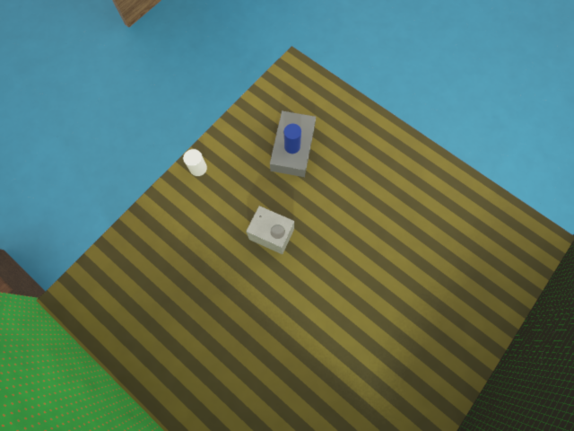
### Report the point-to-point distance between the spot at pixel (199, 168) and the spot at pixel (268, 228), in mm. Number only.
201

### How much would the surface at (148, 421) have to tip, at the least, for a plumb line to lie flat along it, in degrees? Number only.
1

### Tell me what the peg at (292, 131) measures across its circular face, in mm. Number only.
34

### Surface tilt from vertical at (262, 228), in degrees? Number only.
90

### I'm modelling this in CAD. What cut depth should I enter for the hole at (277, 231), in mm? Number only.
9

